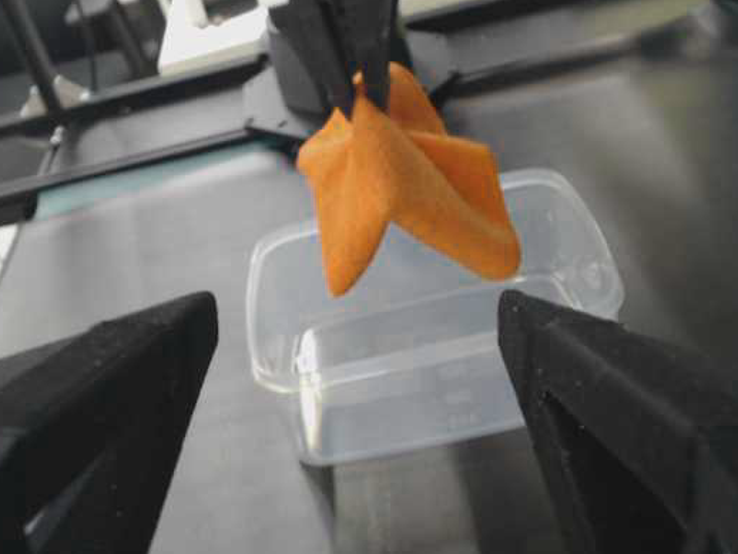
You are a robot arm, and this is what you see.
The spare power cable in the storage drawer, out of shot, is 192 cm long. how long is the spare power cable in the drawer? The spare power cable is 192 cm long.
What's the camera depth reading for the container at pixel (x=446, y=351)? 43.5 centimeters
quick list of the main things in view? orange cloth, clear plastic container, black gripper parts, dark table
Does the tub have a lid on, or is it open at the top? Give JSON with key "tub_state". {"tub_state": "open"}
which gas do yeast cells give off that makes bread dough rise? carbon dioxide
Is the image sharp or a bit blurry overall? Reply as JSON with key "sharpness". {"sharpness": "a bit blurry"}
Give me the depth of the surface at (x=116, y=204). 74.4 centimeters
